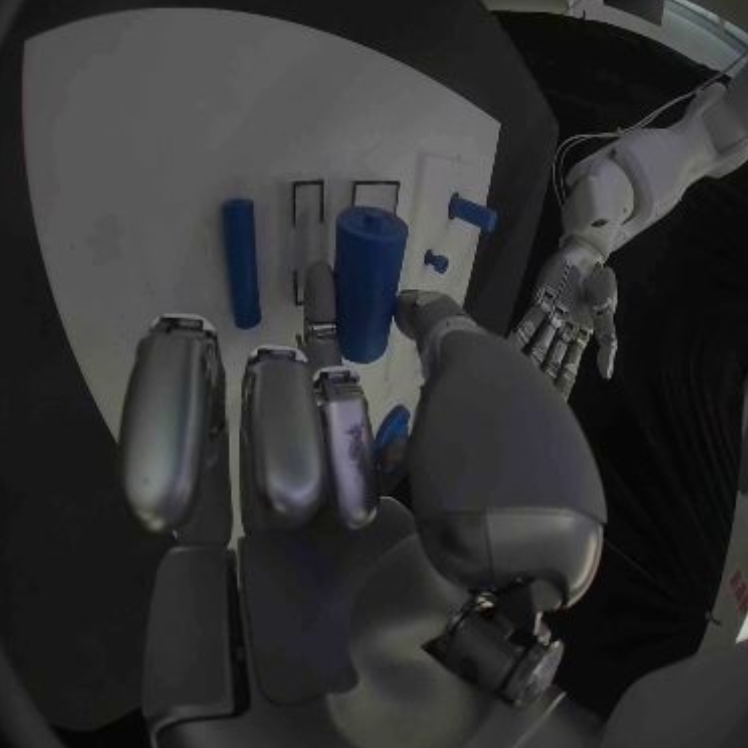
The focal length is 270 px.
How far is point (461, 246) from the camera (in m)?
0.29
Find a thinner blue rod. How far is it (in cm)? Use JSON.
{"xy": [242, 260], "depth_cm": 11.4}
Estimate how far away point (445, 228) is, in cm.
25.0
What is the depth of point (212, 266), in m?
0.11
